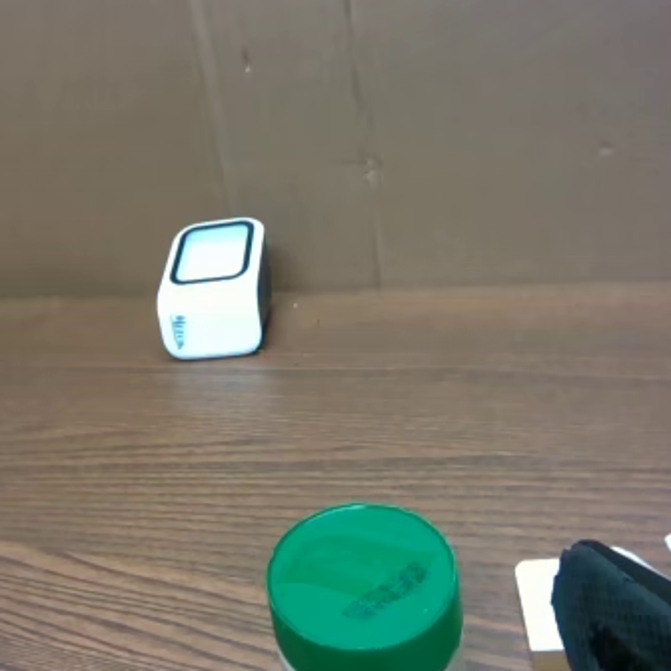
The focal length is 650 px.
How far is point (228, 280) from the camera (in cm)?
55.2
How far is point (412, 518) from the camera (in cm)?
23.8
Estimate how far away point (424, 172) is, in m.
0.57
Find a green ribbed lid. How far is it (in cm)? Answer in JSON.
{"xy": [364, 582], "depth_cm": 21.7}
